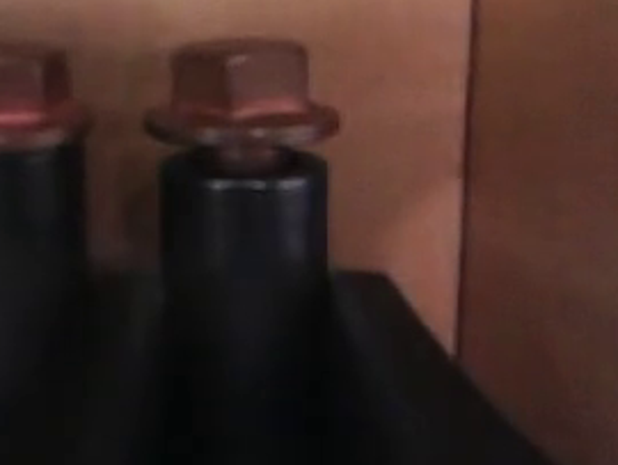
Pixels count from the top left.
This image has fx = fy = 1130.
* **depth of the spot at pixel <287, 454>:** 11.1 cm
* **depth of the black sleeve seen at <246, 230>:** 10.6 cm
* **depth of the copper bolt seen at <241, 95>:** 10.6 cm
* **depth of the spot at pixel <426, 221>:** 15.7 cm
